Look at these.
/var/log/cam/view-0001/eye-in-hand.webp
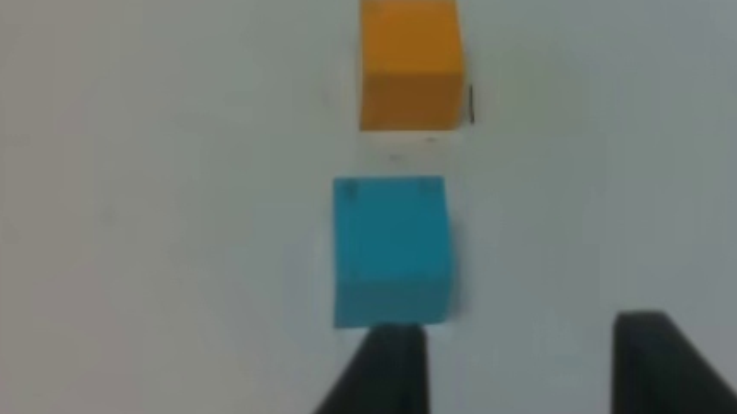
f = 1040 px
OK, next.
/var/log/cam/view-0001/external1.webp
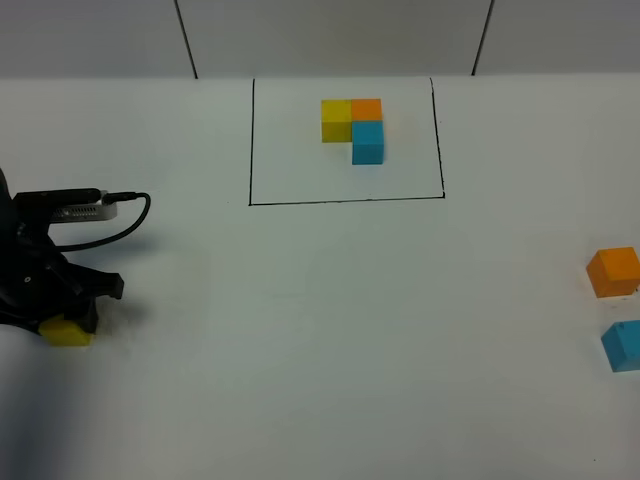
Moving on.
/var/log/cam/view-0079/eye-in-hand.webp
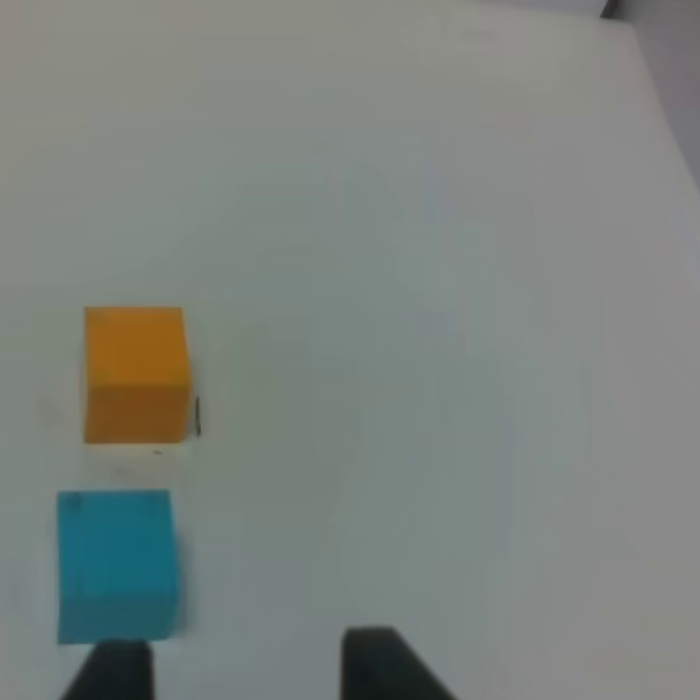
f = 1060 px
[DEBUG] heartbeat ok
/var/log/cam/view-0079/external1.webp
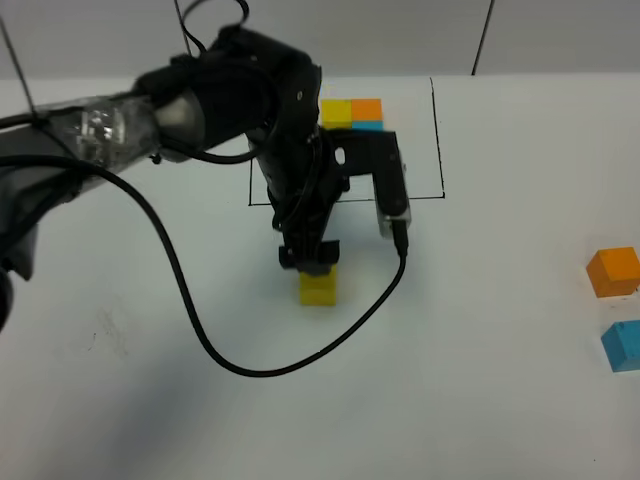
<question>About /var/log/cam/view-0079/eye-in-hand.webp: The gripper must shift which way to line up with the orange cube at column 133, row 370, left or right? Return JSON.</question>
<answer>{"answer": "left"}</answer>
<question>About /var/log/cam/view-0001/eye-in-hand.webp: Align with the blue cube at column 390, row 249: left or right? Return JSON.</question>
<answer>{"answer": "left"}</answer>
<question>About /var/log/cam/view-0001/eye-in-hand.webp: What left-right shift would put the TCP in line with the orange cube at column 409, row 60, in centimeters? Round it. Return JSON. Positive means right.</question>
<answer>{"right_cm": -2}</answer>
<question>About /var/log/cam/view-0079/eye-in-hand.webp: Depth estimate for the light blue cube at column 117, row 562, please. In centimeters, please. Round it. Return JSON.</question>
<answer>{"answer_cm": 36}</answer>
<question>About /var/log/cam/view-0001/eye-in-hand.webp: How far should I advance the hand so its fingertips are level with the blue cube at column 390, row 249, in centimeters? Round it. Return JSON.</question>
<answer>{"answer_cm": 22}</answer>
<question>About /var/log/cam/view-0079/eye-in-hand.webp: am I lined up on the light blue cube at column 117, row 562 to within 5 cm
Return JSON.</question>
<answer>{"answer": false}</answer>
